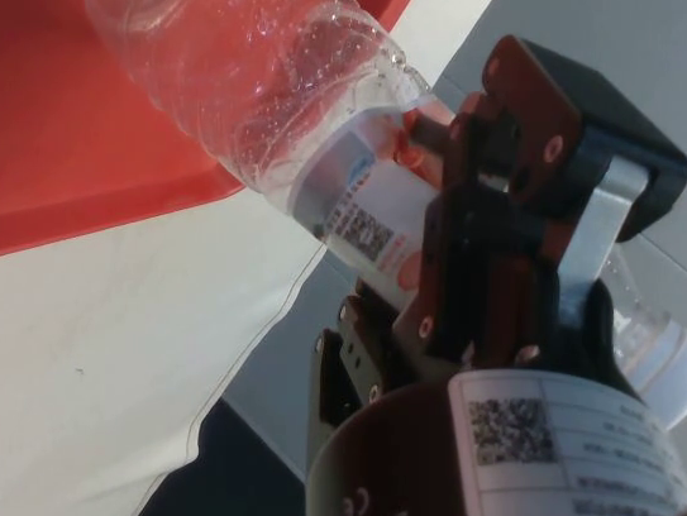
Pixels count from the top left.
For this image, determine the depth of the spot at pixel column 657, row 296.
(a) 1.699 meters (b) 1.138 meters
b

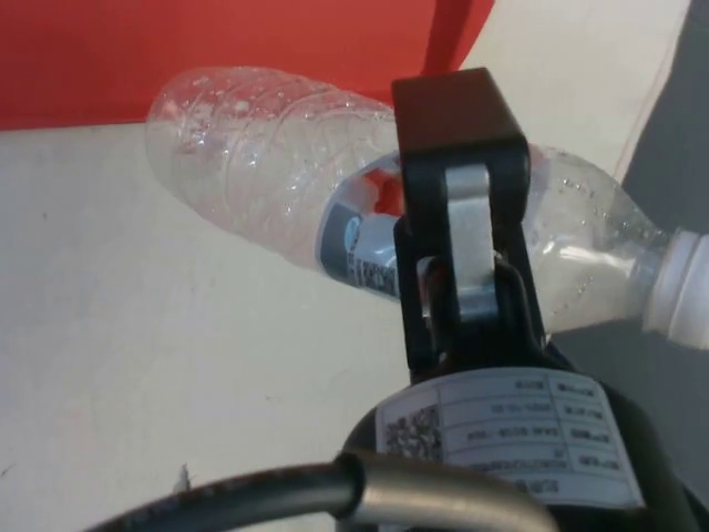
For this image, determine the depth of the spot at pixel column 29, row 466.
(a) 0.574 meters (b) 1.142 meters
a

